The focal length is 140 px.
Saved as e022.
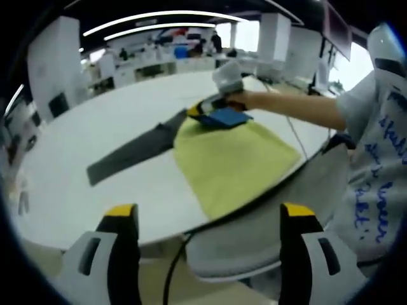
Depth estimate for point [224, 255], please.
About 8.0 inches
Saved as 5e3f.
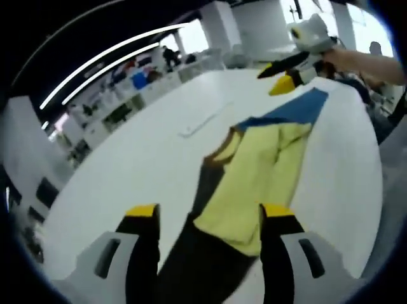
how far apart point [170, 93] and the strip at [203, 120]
About 22.4 inches
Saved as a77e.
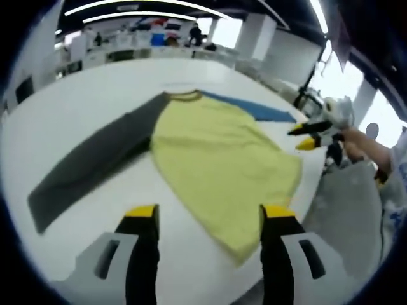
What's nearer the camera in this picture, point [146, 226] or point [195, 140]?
Point [146, 226]
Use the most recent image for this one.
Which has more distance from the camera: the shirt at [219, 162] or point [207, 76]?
Point [207, 76]
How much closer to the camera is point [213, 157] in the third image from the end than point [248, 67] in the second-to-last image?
115.9 inches
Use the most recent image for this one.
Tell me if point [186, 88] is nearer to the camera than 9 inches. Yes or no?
No
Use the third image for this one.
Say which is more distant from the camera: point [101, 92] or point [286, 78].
Point [286, 78]
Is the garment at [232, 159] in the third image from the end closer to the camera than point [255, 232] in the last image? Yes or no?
No
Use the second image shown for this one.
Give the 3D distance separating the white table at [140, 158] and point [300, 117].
About 20.4 inches
